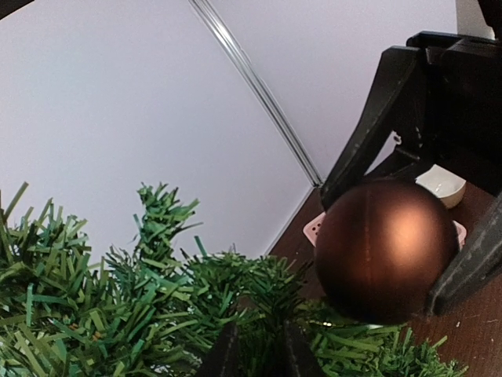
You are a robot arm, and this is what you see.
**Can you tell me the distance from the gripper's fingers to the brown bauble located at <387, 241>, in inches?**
about 2.4 inches

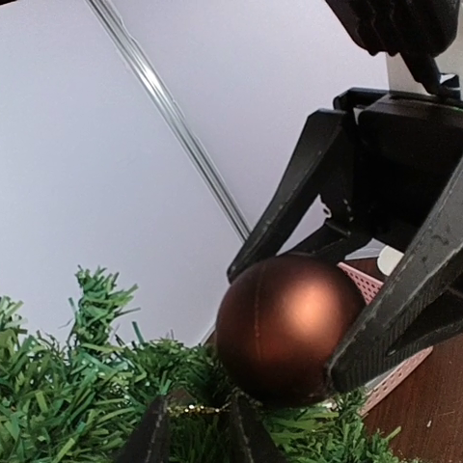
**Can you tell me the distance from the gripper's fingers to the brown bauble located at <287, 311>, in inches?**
about 1.8 inches

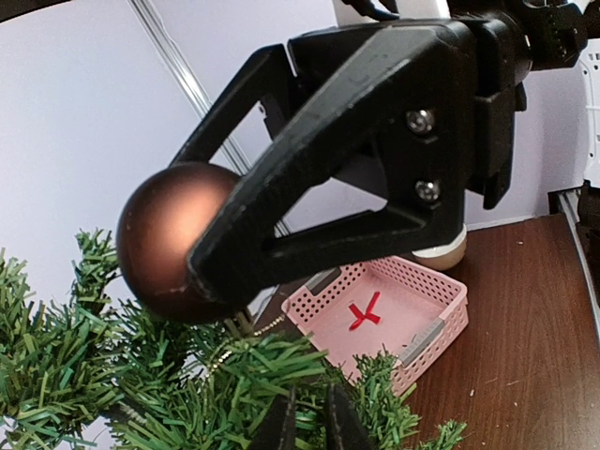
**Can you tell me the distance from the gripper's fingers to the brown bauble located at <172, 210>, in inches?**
about 2.8 inches

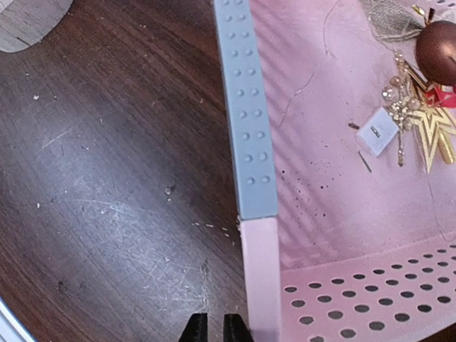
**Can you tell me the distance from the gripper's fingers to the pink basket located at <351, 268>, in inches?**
about 4.1 inches

